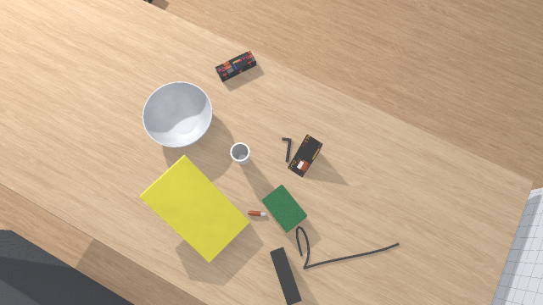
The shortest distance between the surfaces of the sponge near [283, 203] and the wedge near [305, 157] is 5.0 cm.
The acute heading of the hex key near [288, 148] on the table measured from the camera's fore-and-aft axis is 12°.
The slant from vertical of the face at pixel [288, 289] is 90°.
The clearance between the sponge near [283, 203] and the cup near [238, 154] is 10.0 cm.
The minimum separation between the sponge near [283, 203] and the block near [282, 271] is 3.5 cm.
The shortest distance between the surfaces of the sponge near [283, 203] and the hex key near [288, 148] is 6.7 cm.
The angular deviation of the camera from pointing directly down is 15°.
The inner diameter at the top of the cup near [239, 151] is 4.0 cm.
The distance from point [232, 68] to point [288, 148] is 27.2 cm.
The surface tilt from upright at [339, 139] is 90°.
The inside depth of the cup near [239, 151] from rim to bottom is 7.3 cm.
